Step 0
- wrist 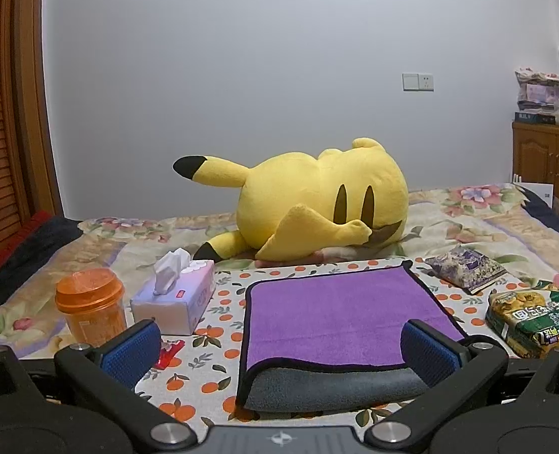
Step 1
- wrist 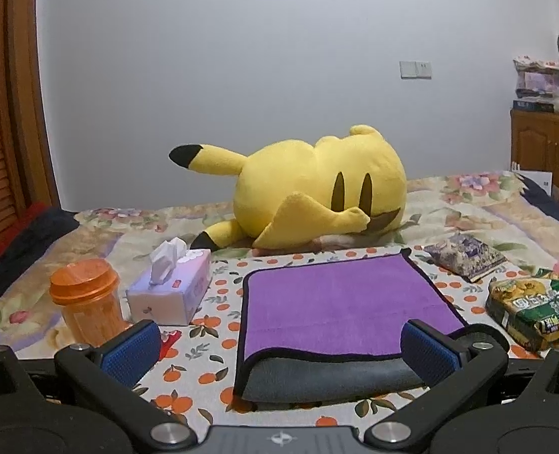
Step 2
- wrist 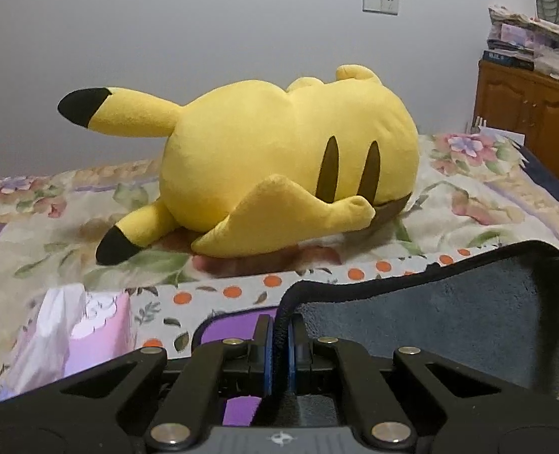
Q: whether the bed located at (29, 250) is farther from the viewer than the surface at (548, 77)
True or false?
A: false
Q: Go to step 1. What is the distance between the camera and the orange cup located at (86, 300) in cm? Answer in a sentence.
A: The estimated depth of the orange cup located at (86, 300) from the camera is 33.8 cm.
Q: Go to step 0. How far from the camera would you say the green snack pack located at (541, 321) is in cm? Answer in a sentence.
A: From the lens, the green snack pack located at (541, 321) is about 37.1 cm away.
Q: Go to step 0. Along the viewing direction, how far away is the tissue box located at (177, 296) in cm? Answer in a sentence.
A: Along the camera's viewing axis, the tissue box located at (177, 296) is 49.9 cm out.
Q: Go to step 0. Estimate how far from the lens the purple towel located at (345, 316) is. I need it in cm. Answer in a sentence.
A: The depth at the purple towel located at (345, 316) is 51.5 cm.
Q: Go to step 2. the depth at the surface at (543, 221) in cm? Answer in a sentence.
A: The estimated depth of the surface at (543, 221) from the camera is 59.1 cm.
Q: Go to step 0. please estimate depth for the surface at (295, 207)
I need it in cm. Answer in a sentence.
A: From the look of it, the surface at (295, 207) is 68.6 cm from the camera.
